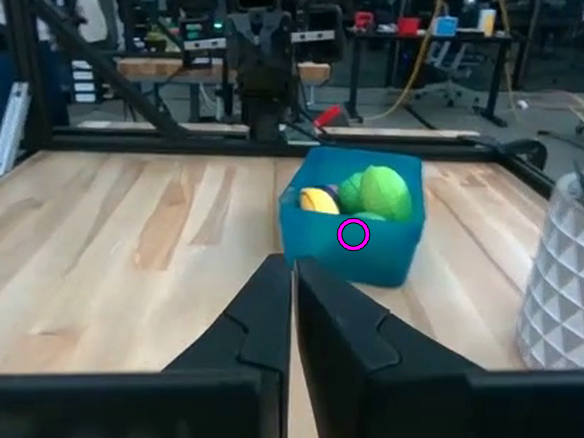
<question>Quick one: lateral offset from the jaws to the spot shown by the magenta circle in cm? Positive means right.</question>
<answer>6.6</answer>
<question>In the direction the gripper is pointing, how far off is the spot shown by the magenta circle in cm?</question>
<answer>24.8</answer>
